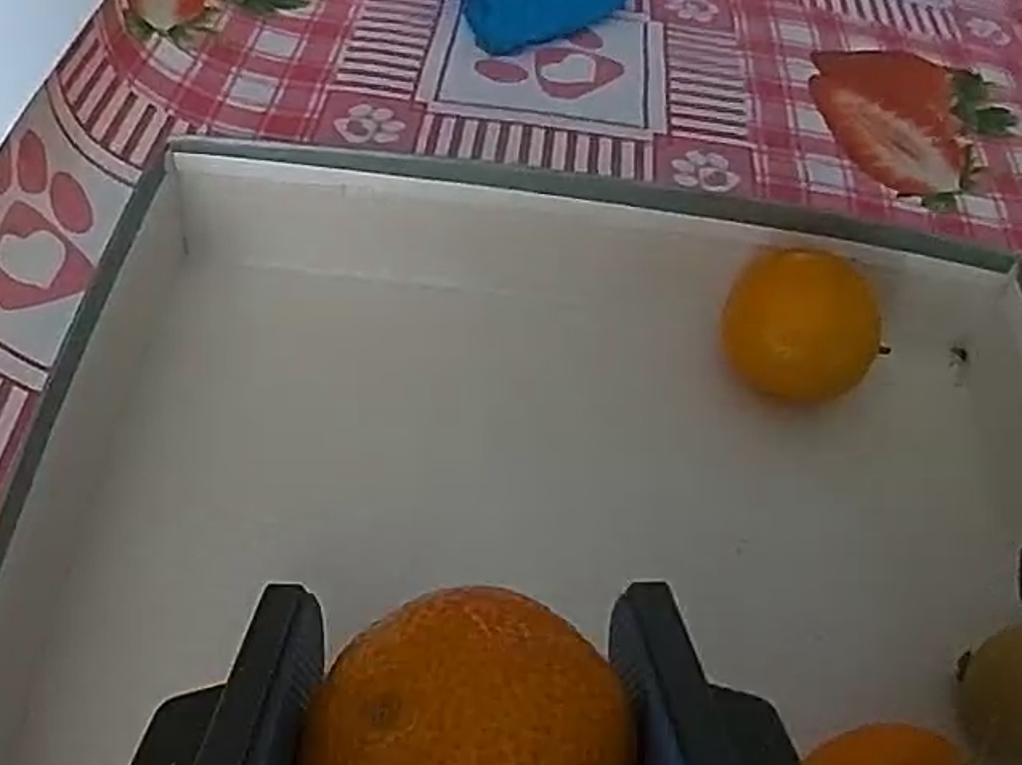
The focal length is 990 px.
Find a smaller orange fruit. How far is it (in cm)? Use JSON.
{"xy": [803, 318], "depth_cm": 20.2}
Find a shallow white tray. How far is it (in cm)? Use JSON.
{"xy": [374, 382], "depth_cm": 21.7}
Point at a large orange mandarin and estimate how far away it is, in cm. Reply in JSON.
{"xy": [464, 744], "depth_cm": 9.0}
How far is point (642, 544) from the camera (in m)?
0.195
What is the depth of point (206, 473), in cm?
19.9
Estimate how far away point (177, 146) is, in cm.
21.3
